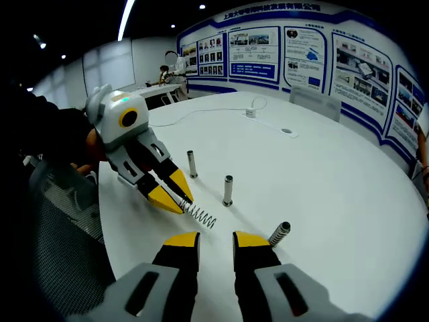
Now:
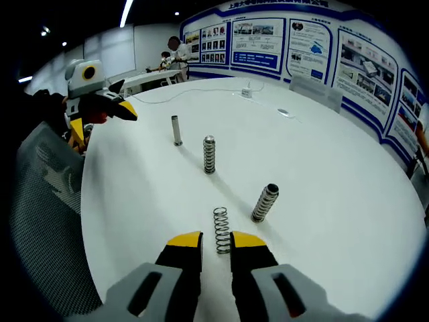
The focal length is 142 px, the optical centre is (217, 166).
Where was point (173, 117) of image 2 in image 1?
[188, 152]
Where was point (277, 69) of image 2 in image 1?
[275, 79]
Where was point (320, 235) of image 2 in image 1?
[323, 251]
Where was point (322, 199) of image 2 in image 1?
[325, 219]
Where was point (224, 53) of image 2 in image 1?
[222, 65]
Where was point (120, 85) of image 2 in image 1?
hidden
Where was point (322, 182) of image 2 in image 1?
[325, 203]
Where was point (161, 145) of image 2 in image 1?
hidden
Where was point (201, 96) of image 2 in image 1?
[206, 117]
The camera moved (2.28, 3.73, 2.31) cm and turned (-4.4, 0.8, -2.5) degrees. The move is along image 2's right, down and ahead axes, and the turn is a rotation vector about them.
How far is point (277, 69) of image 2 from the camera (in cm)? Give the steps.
Same point in image 1: (275, 79)
Lens distortion: too large to triangulate
Depth ≈ 175.9 cm
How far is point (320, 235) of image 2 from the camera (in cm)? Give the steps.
Same point in image 1: (323, 251)
Lens distortion: too large to triangulate
Depth ≈ 13.0 cm
